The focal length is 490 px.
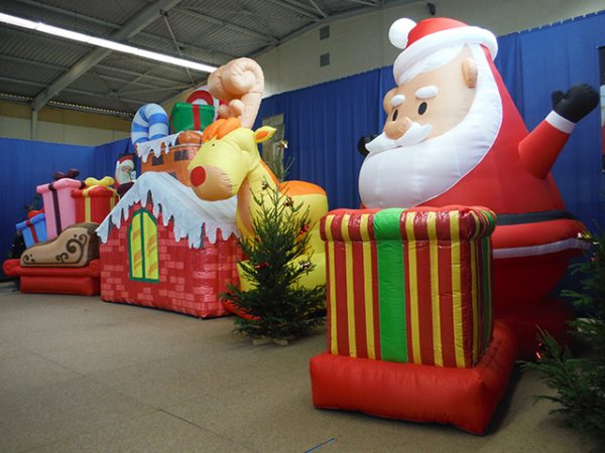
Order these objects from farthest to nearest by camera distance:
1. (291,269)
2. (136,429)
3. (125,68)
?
(125,68), (291,269), (136,429)

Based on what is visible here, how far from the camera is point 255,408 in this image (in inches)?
89.7

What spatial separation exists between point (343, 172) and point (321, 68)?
458cm

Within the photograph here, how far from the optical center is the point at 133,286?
5141mm

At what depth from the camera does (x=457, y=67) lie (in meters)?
2.84

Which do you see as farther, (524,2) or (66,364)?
(524,2)

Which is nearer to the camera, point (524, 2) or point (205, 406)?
point (205, 406)

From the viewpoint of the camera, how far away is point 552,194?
2889mm

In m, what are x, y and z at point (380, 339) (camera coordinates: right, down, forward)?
(0.33, 0.48, 2.09)

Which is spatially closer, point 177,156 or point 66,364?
point 66,364

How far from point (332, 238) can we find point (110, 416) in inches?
50.6

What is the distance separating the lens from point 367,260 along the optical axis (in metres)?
2.12

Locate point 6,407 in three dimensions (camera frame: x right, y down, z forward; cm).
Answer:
(-143, 87, 238)

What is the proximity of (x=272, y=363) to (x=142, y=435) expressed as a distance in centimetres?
110

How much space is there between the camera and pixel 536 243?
2.61 metres

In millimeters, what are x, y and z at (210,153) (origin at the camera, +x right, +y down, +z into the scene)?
(-709, -562, 3789)

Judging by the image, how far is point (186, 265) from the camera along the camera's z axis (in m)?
4.50

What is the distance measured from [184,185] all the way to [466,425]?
3.52m

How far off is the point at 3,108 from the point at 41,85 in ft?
5.07

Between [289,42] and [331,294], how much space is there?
862 cm

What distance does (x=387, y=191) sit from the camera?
2793mm

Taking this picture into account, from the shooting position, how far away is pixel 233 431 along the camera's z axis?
2.03 meters

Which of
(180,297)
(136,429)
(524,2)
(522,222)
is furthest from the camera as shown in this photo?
(524,2)
